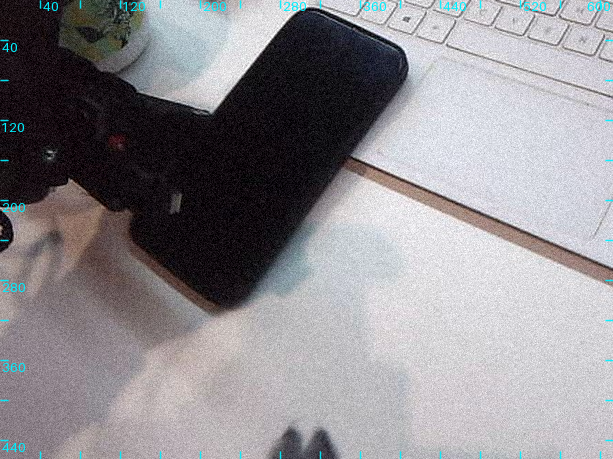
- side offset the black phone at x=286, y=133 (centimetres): left by 3.6
